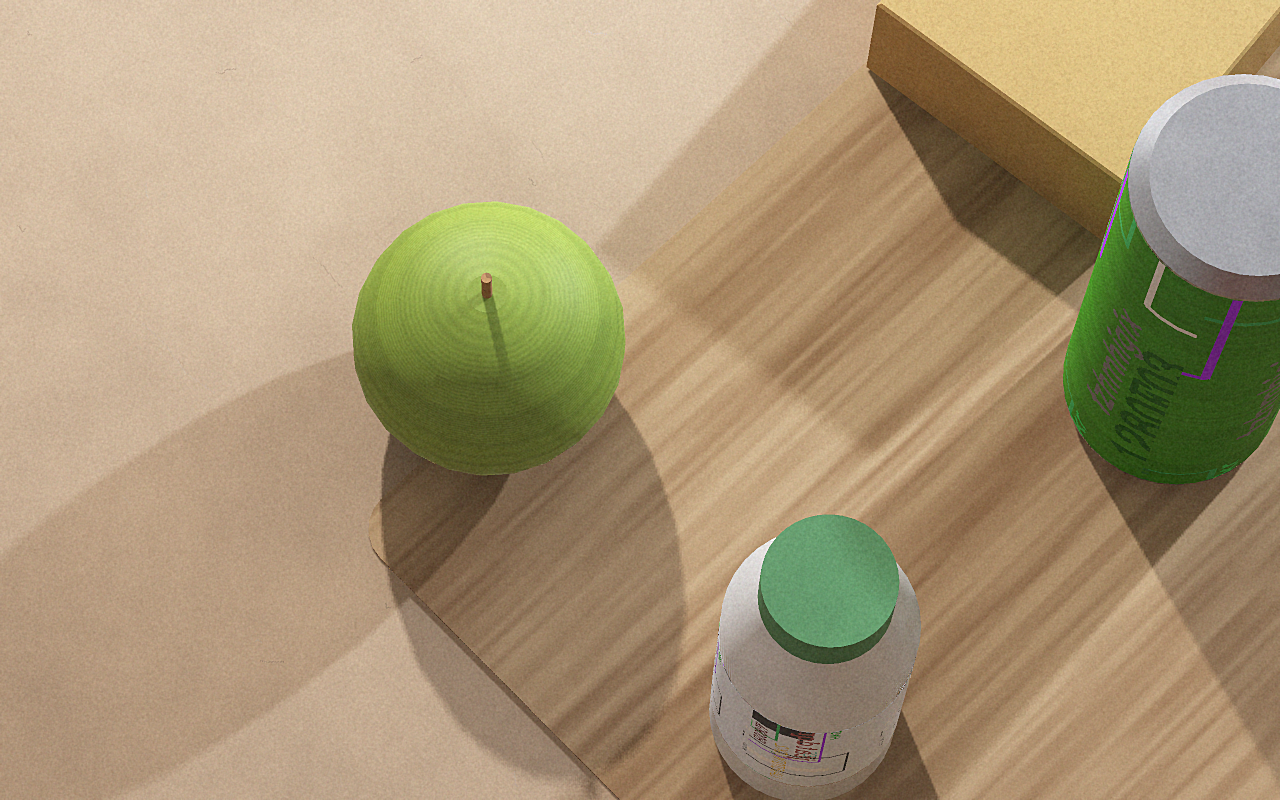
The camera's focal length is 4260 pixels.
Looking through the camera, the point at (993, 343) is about 1049 mm away.
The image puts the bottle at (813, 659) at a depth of 922 mm.
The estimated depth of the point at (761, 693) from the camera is 940 mm.
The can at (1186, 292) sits 921 mm from the camera.
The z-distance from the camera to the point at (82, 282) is 1051 mm.
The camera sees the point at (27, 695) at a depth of 1015 mm.
